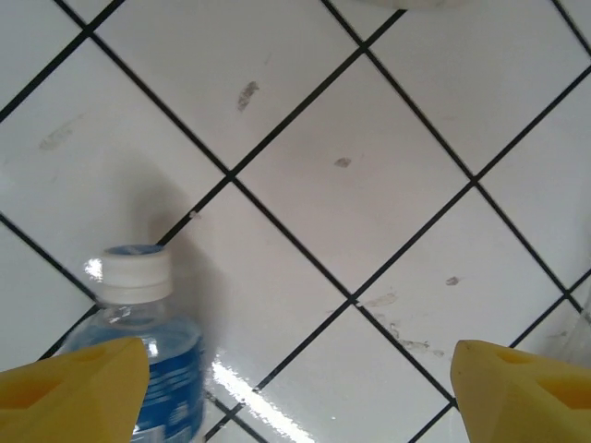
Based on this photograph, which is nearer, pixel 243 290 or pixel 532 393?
pixel 532 393

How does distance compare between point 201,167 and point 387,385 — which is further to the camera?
point 387,385

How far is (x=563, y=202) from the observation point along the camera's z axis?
222mm

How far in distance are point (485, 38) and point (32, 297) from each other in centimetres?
28.7

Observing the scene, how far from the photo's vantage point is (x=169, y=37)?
7.29 inches

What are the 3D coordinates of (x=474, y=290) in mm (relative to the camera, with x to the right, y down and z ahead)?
(111, 41, 223)

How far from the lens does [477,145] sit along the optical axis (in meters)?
0.211

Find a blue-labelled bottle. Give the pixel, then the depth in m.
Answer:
(174, 381), 0.157 m

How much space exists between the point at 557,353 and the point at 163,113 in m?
0.283

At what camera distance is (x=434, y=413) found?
0.762 ft

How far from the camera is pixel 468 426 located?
0.086 m

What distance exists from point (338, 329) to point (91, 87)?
188 millimetres

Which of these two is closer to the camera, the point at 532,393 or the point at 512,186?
the point at 532,393

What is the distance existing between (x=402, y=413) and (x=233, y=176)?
181mm

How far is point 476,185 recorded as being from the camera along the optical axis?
0.703ft

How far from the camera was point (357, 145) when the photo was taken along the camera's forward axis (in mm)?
203

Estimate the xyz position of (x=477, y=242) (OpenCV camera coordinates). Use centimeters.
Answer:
(11.1, 1.1, 21.9)

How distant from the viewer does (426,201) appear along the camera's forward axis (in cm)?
21.2
